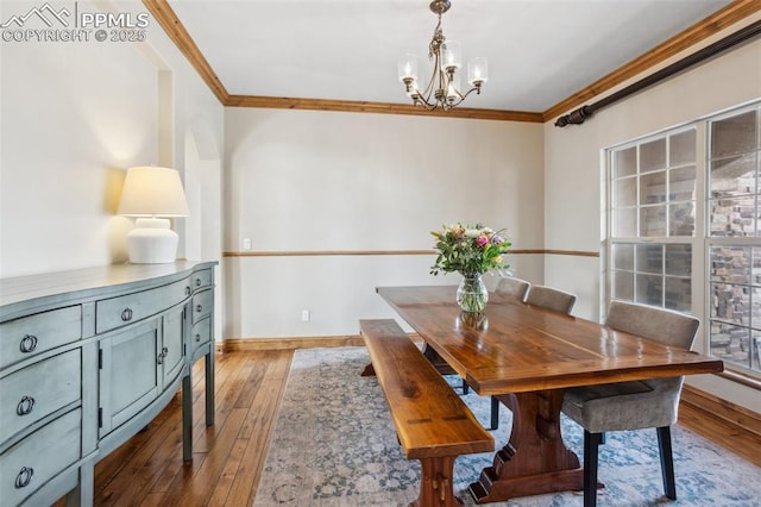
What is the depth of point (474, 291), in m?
2.105
